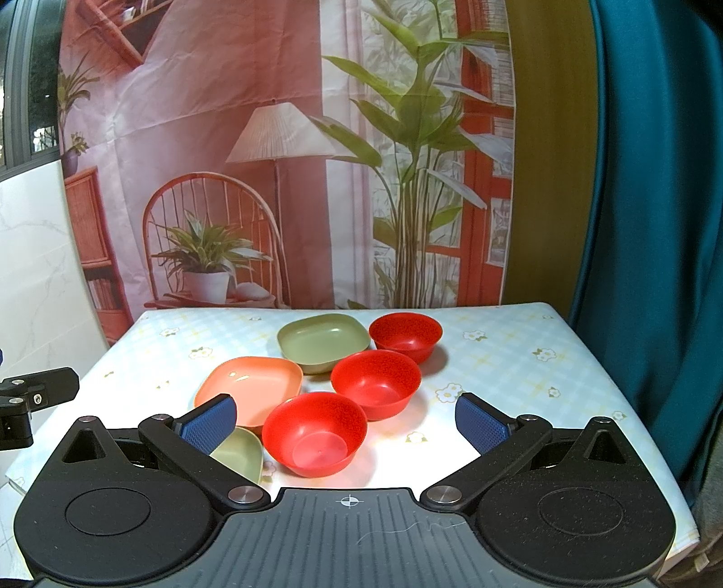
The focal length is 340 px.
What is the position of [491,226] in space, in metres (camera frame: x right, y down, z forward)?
(0.307, -0.190, 0.654)

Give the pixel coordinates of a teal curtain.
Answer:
(655, 226)

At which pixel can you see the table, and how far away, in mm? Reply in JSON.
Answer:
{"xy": [520, 362], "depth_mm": 504}

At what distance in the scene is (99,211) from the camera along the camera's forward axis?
2.455ft

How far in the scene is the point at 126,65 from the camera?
543 millimetres

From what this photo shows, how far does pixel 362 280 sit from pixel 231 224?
0.333 m

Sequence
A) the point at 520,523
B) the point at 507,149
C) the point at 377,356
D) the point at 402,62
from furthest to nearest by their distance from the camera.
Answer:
the point at 507,149, the point at 402,62, the point at 377,356, the point at 520,523

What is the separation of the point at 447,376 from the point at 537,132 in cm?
54.6

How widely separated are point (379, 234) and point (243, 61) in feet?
1.634

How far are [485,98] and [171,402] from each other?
2.595ft

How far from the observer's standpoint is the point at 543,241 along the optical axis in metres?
0.679

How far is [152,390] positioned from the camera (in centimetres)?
49.0

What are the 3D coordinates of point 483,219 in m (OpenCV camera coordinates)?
(0.287, -0.203, 0.651)

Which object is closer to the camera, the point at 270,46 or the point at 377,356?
the point at 377,356

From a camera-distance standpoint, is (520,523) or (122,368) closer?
(520,523)

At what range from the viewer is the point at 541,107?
52.8cm

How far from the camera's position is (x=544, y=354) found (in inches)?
20.26

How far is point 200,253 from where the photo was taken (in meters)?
0.781

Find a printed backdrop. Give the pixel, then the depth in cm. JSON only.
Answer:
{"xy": [294, 158], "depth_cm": 64.7}

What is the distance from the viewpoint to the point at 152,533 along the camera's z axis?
0.040 m

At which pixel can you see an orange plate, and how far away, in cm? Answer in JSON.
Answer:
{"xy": [251, 385], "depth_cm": 49.2}
